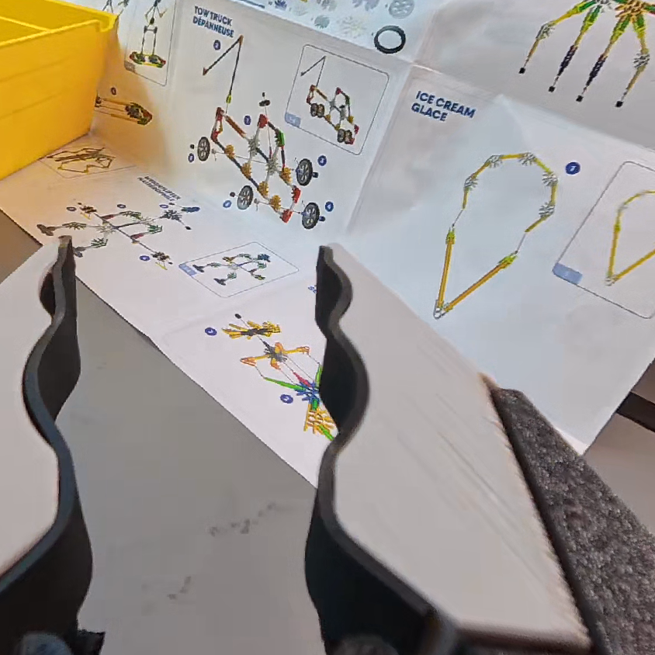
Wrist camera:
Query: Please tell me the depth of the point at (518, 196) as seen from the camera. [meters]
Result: 0.375
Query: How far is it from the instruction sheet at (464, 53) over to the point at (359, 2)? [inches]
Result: 2.9
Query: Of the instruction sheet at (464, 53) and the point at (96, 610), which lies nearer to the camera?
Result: point at (96, 610)
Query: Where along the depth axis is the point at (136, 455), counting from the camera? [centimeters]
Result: 25.8
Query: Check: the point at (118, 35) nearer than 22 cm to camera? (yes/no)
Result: no
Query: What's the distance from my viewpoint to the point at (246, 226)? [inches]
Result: 18.2
